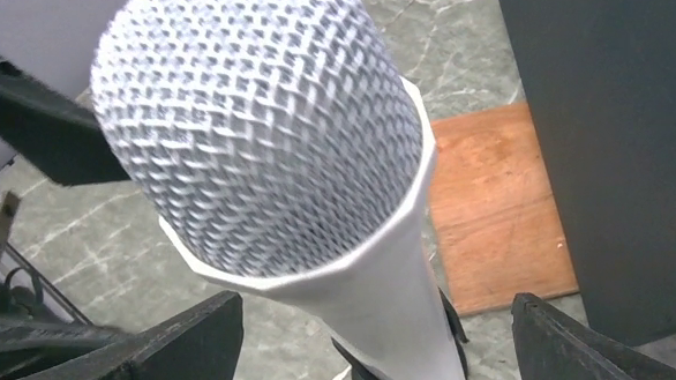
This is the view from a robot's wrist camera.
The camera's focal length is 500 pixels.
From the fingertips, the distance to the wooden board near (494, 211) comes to 386 mm.
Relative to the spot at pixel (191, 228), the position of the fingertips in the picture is lower.
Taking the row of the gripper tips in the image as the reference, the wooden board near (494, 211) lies above it.
